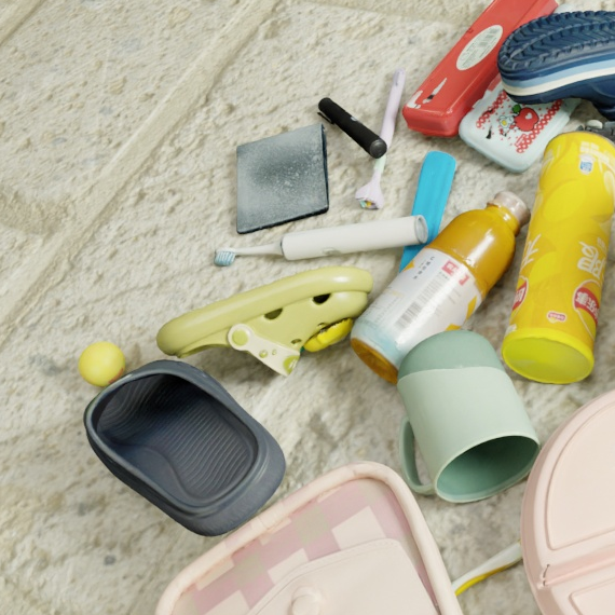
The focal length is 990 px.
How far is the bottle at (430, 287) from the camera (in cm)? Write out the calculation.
Edge pixels: (523, 201), (367, 365)
Real size parallel to the image plane ≈ 19.0 cm
Size in pixels = √((523 − 367)² + (365 − 201)²) = 226 px
Distance = focal length × real size ÷ size in pixels = 990 × 19.0 ÷ 226 = 83.2 cm
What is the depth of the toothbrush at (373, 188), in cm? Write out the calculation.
Edge pixels: (398, 69), (372, 209)
Real size parallel to the image plane ≈ 14.4 cm
Size in pixels = √((398 − 372)² + (209 − 69)²) = 142 px
Distance = focal length × real size ÷ size in pixels = 990 × 14.4 ÷ 142 = 100.4 cm
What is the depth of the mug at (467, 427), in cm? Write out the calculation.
Edge pixels: (463, 329), (463, 503)
Real size parallel to the image plane ≈ 13.1 cm
Size in pixels = 503 − 329 = 174 px
Distance = focal length × real size ÷ size in pixels = 990 × 13.1 ÷ 174 = 74.5 cm
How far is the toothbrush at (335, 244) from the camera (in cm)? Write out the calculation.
Edge pixels: (214, 257), (428, 228)
Real size parallel to the image plane ≈ 20.0 cm
Size in pixels = √((428 − 214)² + (257 − 228)²) = 216 px
Distance = focal length × real size ÷ size in pixels = 990 × 20.0 ÷ 216 = 91.7 cm
